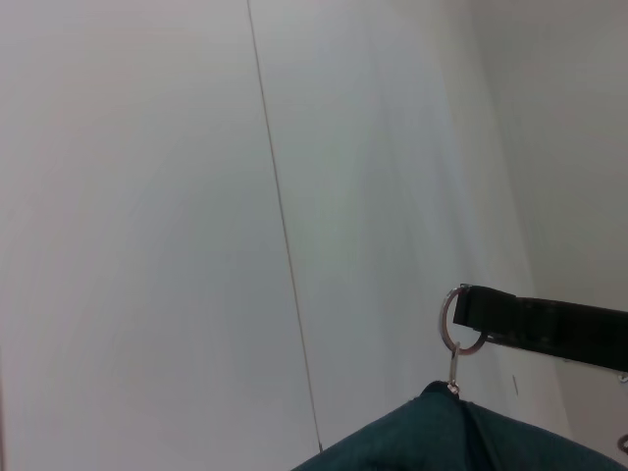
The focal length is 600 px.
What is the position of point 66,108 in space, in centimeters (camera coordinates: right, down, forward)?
(-21.6, -11.7, 54.0)

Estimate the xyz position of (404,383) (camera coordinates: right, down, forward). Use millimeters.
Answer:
(147, 220, 911)

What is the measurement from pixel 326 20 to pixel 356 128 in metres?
0.194

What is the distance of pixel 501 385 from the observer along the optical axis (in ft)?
4.029

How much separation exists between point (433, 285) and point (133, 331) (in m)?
0.662

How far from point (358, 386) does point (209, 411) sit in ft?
0.908

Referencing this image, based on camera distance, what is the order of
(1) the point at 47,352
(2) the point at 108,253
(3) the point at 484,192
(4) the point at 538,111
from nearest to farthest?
(1) the point at 47,352, (2) the point at 108,253, (3) the point at 484,192, (4) the point at 538,111

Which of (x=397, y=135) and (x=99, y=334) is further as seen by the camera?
(x=397, y=135)

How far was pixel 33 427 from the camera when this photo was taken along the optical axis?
0.446 metres

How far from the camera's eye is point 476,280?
1.264 meters

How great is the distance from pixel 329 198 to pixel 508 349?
67.3 cm

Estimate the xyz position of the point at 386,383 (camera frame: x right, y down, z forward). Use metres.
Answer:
(0.114, 0.210, 0.868)

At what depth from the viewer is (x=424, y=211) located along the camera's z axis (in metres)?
1.137

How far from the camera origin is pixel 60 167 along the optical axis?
1.705ft

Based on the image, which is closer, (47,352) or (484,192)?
(47,352)

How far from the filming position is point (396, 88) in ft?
3.912

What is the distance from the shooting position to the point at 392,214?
1.021 meters

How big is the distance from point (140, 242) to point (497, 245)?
1.064 meters

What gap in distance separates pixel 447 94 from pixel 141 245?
1.065 m

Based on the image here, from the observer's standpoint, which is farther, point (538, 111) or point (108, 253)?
point (538, 111)

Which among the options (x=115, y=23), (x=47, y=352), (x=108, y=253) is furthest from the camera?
(x=115, y=23)

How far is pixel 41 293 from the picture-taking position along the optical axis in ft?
1.564

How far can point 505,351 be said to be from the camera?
1.298 metres
